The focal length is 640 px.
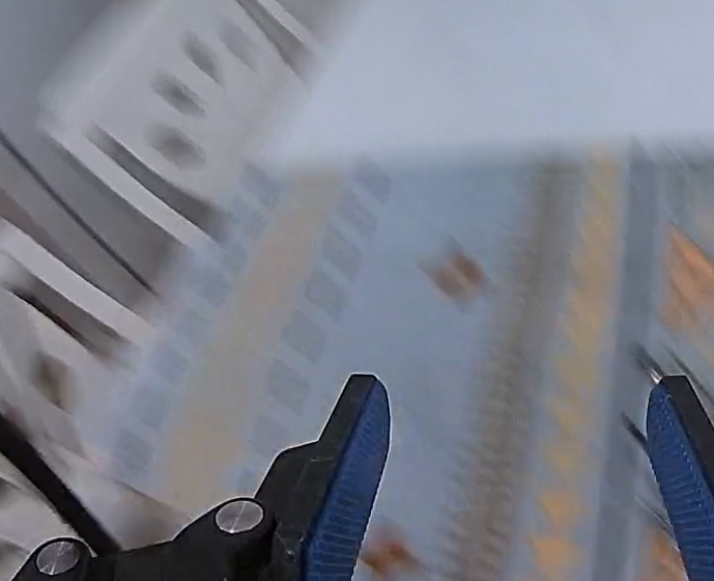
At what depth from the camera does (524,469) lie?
0.33 metres

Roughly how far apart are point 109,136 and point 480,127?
0.37m

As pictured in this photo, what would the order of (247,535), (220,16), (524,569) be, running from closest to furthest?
(247,535), (524,569), (220,16)

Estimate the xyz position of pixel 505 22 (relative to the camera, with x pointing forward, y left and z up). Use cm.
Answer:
(59.0, -14.2, 27.0)

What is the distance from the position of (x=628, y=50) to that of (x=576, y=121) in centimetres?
9.9

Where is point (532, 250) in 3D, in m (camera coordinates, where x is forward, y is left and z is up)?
(0.419, -0.118, 0.026)

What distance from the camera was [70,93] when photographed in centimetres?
57.1

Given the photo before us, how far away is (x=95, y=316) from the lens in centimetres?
56.5

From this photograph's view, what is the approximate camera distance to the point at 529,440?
1.120 ft

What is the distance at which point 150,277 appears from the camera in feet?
3.97

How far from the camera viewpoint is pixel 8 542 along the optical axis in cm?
47.2

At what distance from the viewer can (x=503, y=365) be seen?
37.6 centimetres

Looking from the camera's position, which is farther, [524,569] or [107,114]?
[107,114]

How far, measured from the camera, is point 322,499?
88mm

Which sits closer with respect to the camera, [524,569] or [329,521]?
[329,521]

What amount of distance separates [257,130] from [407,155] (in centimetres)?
28.1

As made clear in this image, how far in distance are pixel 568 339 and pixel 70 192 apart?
3.102ft

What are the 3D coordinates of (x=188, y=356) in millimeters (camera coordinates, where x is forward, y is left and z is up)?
(503, 138, -54)

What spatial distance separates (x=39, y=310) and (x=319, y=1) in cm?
60.1

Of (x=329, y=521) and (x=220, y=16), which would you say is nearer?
(x=329, y=521)

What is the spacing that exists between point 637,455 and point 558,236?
167 millimetres

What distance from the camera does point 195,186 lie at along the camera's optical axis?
67.9 centimetres

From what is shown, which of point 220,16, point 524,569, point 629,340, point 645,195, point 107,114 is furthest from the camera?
point 220,16
